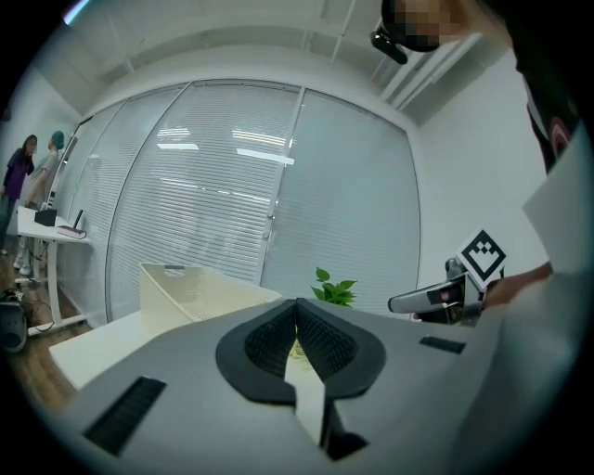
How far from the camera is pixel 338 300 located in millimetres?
478

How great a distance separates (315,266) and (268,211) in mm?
367

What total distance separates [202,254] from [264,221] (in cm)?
35.7

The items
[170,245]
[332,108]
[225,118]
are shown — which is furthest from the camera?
[332,108]

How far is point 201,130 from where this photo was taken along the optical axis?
689 millimetres

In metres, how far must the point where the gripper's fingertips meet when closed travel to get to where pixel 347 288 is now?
0.511

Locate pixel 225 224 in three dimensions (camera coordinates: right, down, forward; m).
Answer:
(-0.349, -0.048, 0.654)

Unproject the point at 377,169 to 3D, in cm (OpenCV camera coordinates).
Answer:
(58.0, -46.8, 86.8)

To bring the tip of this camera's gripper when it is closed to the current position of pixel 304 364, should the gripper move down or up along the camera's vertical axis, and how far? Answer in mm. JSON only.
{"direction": "down", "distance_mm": 252}

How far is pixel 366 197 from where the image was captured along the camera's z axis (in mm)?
815

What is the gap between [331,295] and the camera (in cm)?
50.6

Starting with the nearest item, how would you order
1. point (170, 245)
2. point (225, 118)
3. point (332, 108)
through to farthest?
point (170, 245) < point (225, 118) < point (332, 108)

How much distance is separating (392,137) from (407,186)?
50.4 cm

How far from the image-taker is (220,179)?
0.675 meters

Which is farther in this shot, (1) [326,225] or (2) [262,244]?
(1) [326,225]

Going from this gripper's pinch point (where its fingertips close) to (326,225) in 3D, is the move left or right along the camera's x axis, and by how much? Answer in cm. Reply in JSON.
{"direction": "right", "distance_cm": 15.5}

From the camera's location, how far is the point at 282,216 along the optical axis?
0.712 meters

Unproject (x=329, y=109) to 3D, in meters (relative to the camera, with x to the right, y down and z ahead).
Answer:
(0.272, -1.014, 0.886)

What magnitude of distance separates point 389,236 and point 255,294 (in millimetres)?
857

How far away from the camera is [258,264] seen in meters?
0.649

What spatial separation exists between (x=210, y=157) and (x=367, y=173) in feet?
3.255

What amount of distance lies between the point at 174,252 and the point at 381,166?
1428 mm

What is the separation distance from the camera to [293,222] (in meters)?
0.718

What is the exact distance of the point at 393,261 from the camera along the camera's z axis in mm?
795

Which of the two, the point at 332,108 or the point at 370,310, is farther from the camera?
the point at 332,108

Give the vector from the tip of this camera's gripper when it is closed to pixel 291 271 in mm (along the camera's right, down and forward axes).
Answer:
(-29, 131, 576)

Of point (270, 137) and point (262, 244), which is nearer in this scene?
point (262, 244)
